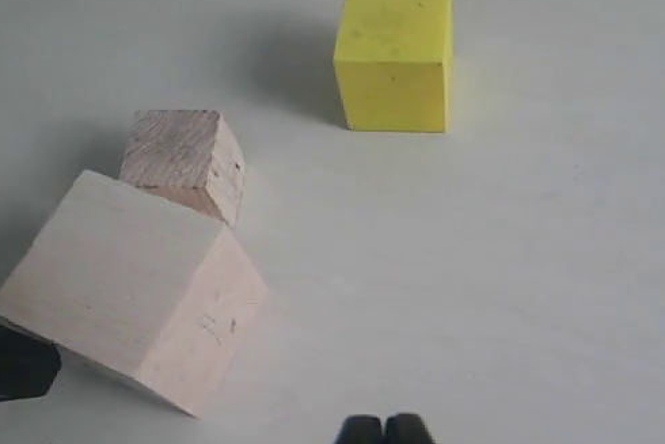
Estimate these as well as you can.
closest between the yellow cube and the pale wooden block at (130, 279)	the pale wooden block
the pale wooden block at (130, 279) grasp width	11 cm
